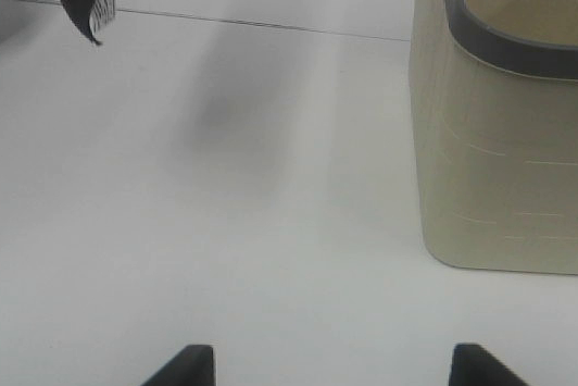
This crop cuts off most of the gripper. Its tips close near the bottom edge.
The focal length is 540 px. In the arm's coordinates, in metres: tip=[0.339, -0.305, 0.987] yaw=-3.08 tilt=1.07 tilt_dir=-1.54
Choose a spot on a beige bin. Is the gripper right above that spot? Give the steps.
Beige bin: at (544, 100)
Going straight down, the gripper lands: below the picture
Gap right in the picture ≈ 0.130 m
Gap up in the picture ≈ 0.208 m
Picture right, in the arm's axes = (cos(yaw), sin(yaw)) = (cos(-3.08), sin(-3.08)) = (-0.998, -0.062)
Picture up, in the arm's axes = (-sin(yaw), cos(yaw)) = (0.062, -0.998)
Move = gap right * picture right + gap up * picture up = 0.130 * (-0.998, -0.062) + 0.208 * (0.062, -0.998) = (-0.117, -0.216) m
Goal = tip + move = (0.339, -0.305) + (-0.117, -0.216) = (0.222, -0.521) m
Distance to move = sqrt((-0.117)^2 + (-0.216)^2) = 0.246 m
Lined up (within 0.02 m)? 0.246 >= 0.02, so no
